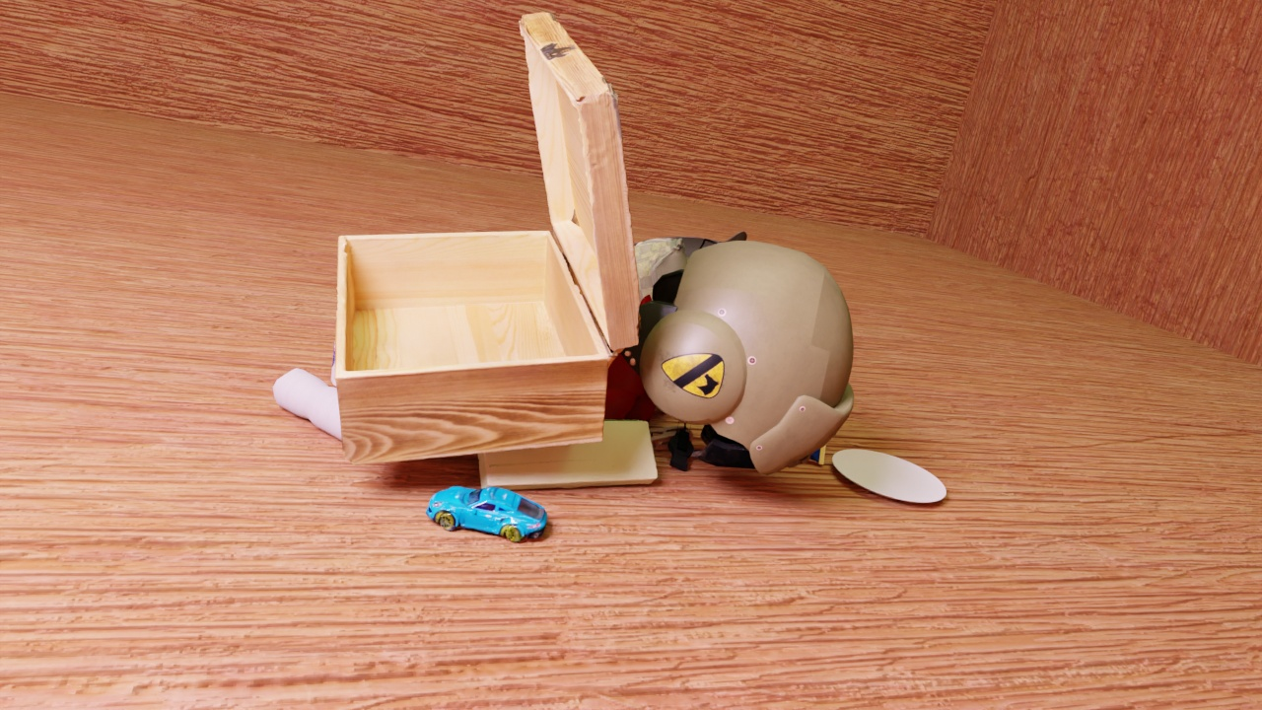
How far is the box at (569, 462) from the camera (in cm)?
92.7
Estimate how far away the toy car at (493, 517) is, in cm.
79.3
